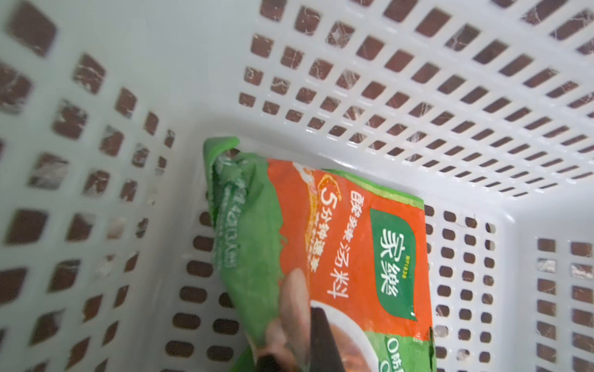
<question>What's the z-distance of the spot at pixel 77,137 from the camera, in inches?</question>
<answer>~2.5 inches</answer>
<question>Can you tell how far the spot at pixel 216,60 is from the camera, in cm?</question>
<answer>~7.9 centimeters</answer>
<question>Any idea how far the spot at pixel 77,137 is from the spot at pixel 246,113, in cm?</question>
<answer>~5.6 centimeters</answer>
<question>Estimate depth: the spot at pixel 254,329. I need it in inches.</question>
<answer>~3.1 inches</answer>
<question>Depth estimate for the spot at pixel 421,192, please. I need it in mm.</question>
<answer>~144 millimeters</answer>
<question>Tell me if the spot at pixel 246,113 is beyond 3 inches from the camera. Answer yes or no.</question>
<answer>yes</answer>
